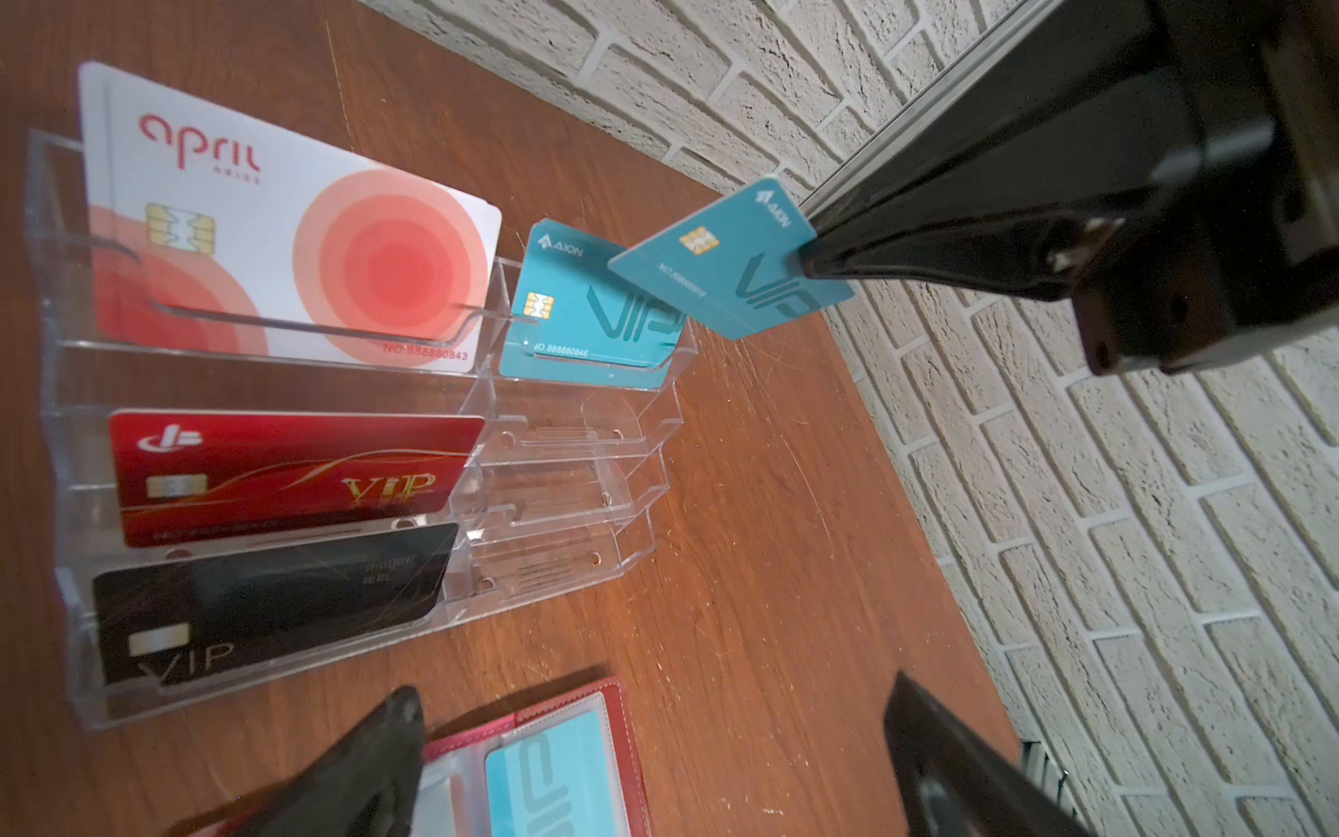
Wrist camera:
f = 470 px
(1) Which side of the frame, right or left, holds the black VIP card located at (x=202, y=617)?
Solution: left
(2) If you covered the right half of this photo with your hand, would most of the black VIP card located at (x=202, y=617) still be visible?
Solution: yes
(3) If a depth image from this camera shows near things brighter, would the teal credit card located at (x=588, y=333) appear brighter than the black VIP card located at (x=202, y=617)?
Solution: no
(4) If this were one lens of a stereo pair, which would show the smaller disparity between left and right images: the teal credit card located at (x=588, y=333) or the black VIP card located at (x=202, y=617)?
Solution: the teal credit card
